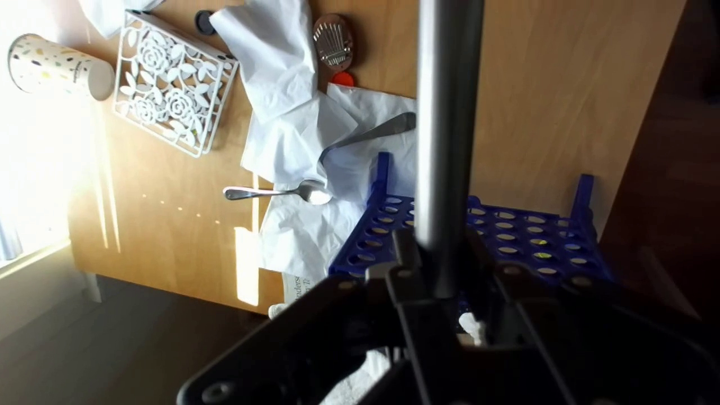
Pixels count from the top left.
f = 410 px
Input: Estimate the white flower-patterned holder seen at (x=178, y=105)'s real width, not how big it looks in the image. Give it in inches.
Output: Best guess: 6.3 inches.
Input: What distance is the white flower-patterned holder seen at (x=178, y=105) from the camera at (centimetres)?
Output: Roughly 59.7 centimetres from the viewpoint.
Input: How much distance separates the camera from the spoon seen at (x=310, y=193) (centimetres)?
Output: It's 62.0 centimetres away.
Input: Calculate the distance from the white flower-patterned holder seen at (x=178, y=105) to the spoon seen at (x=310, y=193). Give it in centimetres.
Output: The distance is about 22.7 centimetres.
